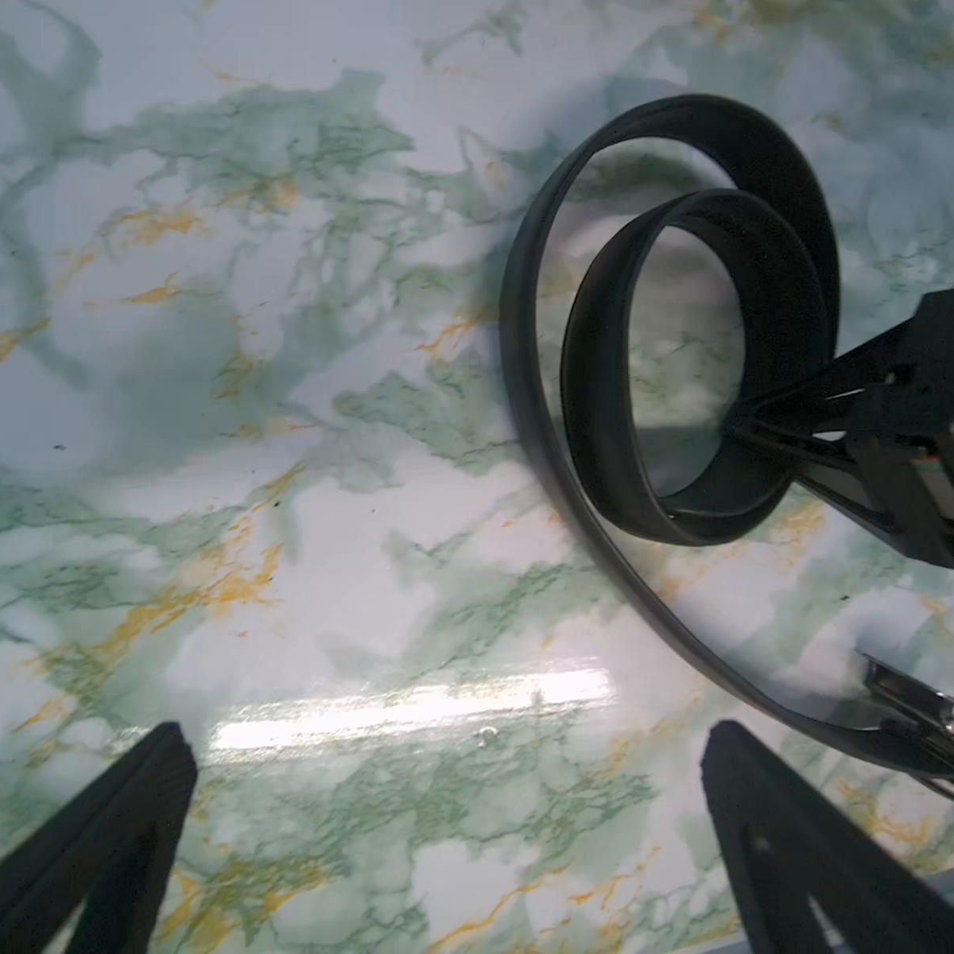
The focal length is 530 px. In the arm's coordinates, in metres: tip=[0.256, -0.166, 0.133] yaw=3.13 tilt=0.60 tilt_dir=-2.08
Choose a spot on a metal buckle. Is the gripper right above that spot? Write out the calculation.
Metal buckle: at (938, 737)
Where the gripper would land: (344, 605)
Gap right in the image: about 0.292 m
Gap up in the image: about -0.078 m
Image right, in the arm's axes = (cos(yaw), sin(yaw)) = (cos(3.13), sin(3.13)) = (-1.000, 0.012)
Image up, in the arm's axes = (-sin(yaw), cos(yaw)) = (-0.012, -1.000)
Move = gap right * image right + gap up * image up = 0.292 * (-1.000, 0.012) + (-0.078) * (-0.012, -1.000) = (-0.291, 0.082) m
Target = tip + move = (0.256, -0.166) + (-0.291, 0.082) = (-0.035, -0.084) m
Length of the move = sqrt((-0.291)^2 + 0.082^2) = 0.302 m
Lined up (within 0.02 m)? 0.302 >= 0.02, so no
